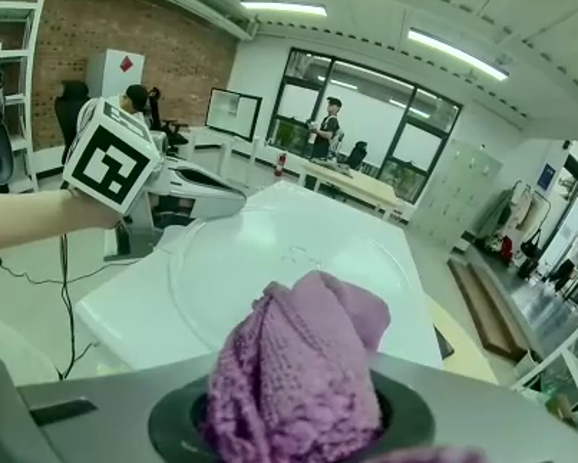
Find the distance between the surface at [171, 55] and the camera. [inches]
Depth: 108.3in.
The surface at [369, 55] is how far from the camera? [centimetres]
I'd estimate 317.1cm.
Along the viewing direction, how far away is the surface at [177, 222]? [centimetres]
It's about 23.3cm away.
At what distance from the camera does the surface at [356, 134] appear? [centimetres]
Around 409.0cm.
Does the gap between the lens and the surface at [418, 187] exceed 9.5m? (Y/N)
N.
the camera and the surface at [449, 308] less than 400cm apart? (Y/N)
Y.
